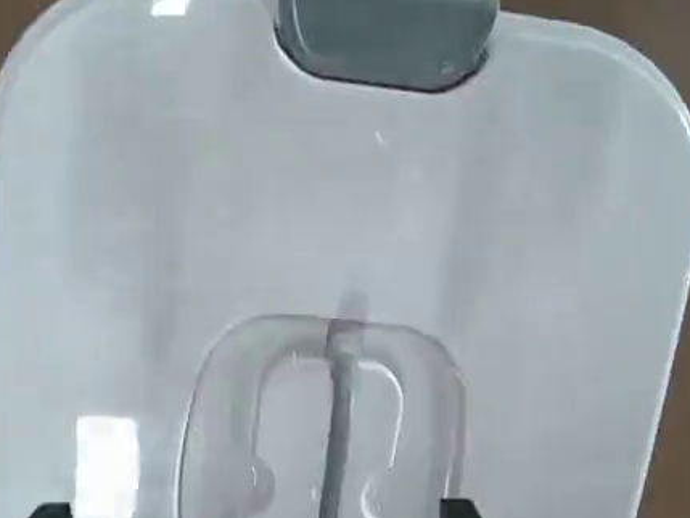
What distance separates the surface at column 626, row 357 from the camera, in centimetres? Depth: 21.8 centimetres.
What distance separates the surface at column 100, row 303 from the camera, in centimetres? Depth: 19.0 centimetres.
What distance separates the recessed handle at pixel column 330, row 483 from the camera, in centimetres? Depth: 21.2 centimetres.
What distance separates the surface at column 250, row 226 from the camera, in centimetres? Depth: 19.3 centimetres.
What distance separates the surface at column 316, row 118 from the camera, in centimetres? Depth: 19.1 centimetres.
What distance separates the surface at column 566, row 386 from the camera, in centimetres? Depth: 21.7 centimetres.
